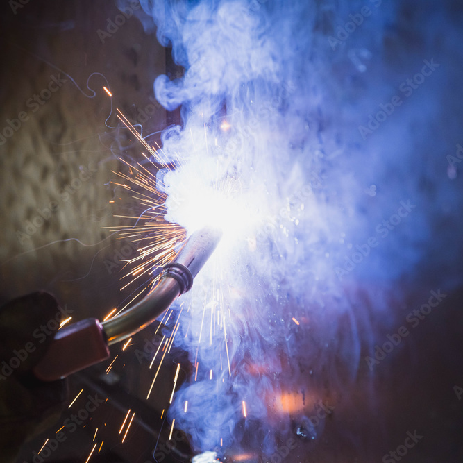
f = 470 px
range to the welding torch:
0.41 meters.
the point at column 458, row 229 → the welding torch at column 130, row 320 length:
0.26 meters.
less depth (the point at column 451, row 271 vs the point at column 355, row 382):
The point at column 451, row 271.
